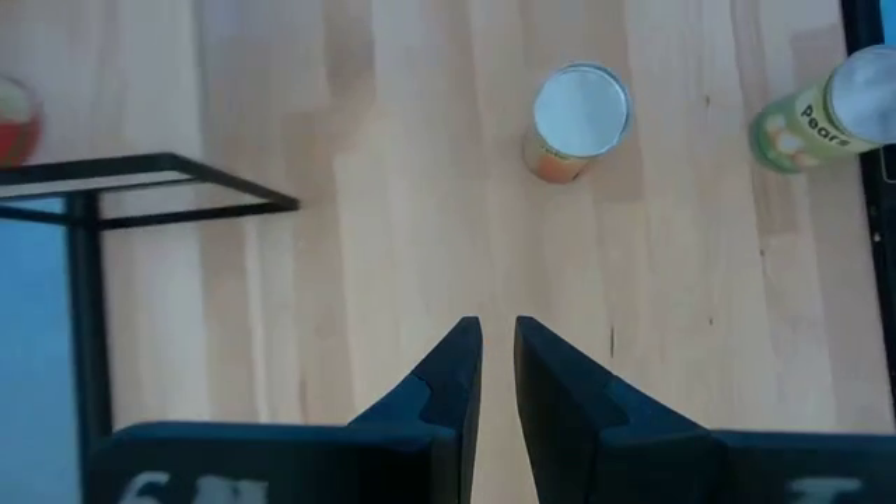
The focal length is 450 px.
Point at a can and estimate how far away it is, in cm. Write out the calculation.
Pixel: (583, 102)
Edge pixels: (543, 85), (598, 154)
Span in pixels = sqrt((598 - 543)^2 + (154 - 85)^2) = 88 px
Physical span: about 6.4 cm
Distance from the camera = focal length * physical span / span in pixels = 450 * 6.4 / 88 = 32.7 cm
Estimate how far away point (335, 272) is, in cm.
42.6
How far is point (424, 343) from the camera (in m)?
0.418
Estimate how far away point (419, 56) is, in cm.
42.8
